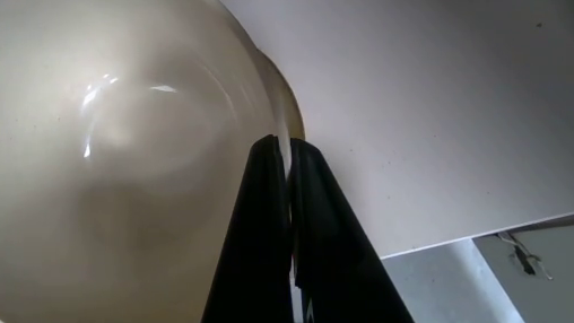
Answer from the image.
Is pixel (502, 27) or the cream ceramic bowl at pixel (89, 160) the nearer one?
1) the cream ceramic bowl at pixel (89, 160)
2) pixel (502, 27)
1
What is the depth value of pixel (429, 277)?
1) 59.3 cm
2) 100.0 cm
1
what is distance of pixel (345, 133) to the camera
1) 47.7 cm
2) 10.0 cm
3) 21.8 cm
3
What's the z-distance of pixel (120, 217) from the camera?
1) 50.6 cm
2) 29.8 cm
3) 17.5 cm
3
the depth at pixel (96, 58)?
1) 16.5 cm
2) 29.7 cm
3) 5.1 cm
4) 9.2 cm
1
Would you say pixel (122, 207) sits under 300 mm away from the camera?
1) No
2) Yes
2
